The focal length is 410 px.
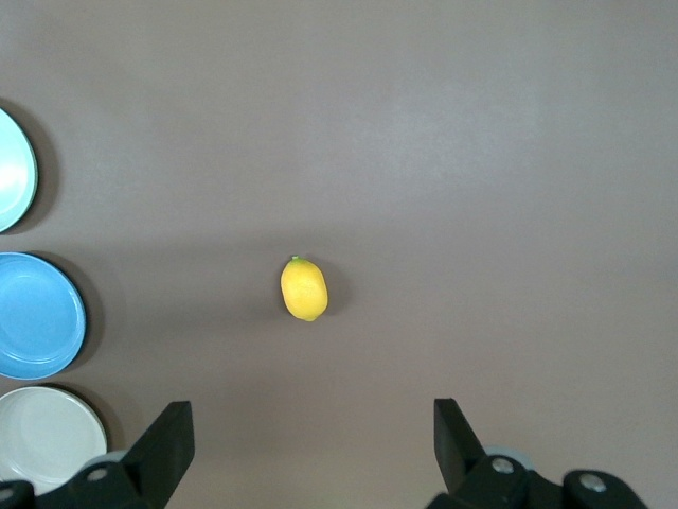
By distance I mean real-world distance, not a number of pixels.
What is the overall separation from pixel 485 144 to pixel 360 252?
229mm

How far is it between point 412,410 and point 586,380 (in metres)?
0.264

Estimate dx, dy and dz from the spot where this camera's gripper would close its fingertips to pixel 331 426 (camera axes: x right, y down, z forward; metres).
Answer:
(-0.006, 0.207, 0.476)

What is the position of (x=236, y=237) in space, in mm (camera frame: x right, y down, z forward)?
(-153, -28, 598)

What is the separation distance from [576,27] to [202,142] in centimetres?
52.6

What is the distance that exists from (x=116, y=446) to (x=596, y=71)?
906 mm

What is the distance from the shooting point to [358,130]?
1.859 feet

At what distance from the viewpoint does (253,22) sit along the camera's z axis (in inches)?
21.63

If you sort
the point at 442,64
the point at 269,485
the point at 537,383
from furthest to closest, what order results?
the point at 269,485, the point at 537,383, the point at 442,64

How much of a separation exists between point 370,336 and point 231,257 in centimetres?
23.7

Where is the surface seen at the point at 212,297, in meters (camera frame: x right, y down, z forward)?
(-0.194, 0.062, 0.614)

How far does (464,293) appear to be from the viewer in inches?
23.52

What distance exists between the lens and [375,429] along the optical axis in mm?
638

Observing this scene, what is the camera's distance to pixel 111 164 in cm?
58.8

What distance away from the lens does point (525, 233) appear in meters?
0.580

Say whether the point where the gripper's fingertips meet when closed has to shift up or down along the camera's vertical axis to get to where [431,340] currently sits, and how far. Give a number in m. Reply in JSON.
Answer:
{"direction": "down", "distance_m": 0.066}

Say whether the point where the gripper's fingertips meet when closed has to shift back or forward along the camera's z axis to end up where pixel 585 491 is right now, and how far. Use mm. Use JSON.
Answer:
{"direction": "back", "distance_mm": 71}

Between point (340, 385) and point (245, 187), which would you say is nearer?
point (245, 187)

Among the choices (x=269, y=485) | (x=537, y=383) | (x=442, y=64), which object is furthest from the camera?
(x=269, y=485)

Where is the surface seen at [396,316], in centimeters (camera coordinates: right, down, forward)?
(8.1, 8.9, 60.7)

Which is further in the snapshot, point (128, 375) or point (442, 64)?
point (128, 375)

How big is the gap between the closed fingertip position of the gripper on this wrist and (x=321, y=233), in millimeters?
439

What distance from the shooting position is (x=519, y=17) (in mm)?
535

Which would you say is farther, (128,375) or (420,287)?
(128,375)

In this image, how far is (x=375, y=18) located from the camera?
0.542 metres

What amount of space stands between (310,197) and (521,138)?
0.302m

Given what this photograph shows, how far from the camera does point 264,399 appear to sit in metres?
0.636
